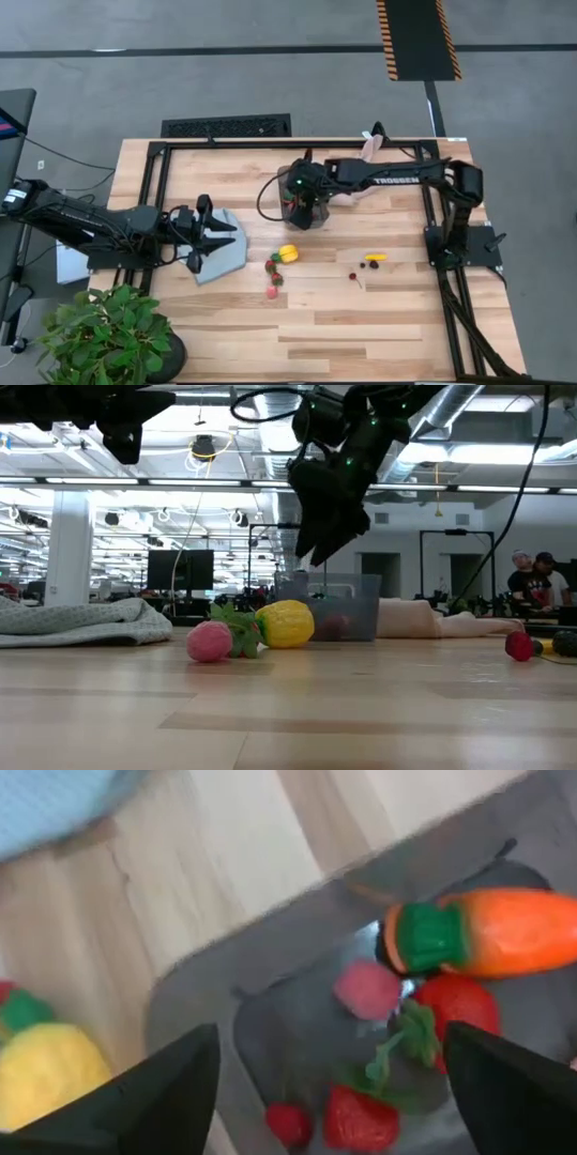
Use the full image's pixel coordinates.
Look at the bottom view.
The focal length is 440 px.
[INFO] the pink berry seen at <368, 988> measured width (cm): 2.9
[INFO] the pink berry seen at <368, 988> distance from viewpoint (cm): 19.5
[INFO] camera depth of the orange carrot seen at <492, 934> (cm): 17.9
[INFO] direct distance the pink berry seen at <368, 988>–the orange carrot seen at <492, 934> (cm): 5.6
